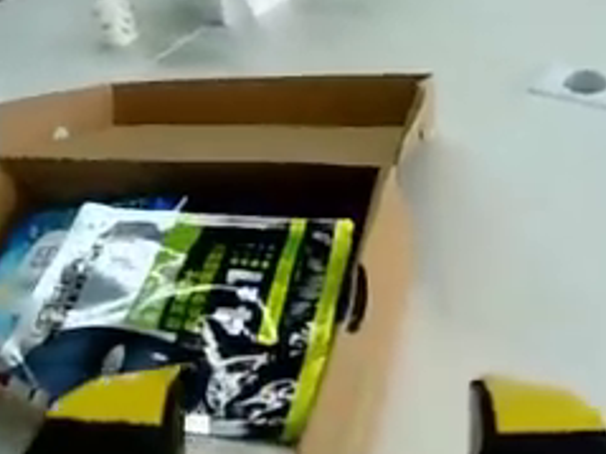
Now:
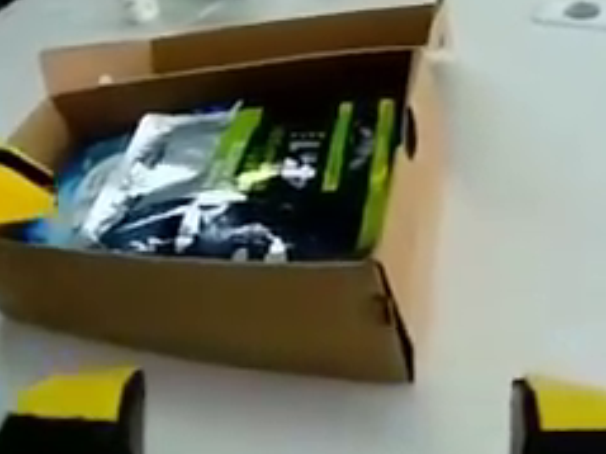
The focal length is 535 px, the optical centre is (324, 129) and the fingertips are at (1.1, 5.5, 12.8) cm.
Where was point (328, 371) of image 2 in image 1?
out of view
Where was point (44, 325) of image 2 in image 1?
out of view
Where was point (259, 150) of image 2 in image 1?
[196, 273]
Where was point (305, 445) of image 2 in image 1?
out of view
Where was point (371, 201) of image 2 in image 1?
[309, 365]
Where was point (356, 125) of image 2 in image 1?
[305, 254]
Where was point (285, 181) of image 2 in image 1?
[218, 323]
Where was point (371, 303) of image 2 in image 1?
out of view
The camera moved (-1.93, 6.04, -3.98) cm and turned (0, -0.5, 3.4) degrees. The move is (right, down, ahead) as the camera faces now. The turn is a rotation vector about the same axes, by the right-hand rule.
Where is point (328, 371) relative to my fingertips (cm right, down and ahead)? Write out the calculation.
Same point in image 1: out of view, so can't triangulate
Depth by eye ≈ 23.0 cm
Right of the camera ≈ 0.2 cm
Down from the camera ≈ 11.2 cm
From the fingertips = (right, down, depth) - fingertips = (0.2, 11.2, 23.0) - (1.1, 5.5, 12.8) = (-0.9, 5.7, 10.2) cm
Would the fingertips close on that exact spot? no
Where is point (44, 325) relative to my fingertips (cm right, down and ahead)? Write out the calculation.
Same point in image 1: out of view, so can't triangulate
Depth by eye ≈ 29.9 cm
Right of the camera ≈ -18.4 cm
Down from the camera ≈ 12.9 cm
From the fingertips = (right, down, depth) - fingertips = (-18.4, 12.9, 29.9) - (1.1, 5.5, 12.8) = (-19.5, 7.4, 17.1) cm
Would the fingertips close on that exact spot? no
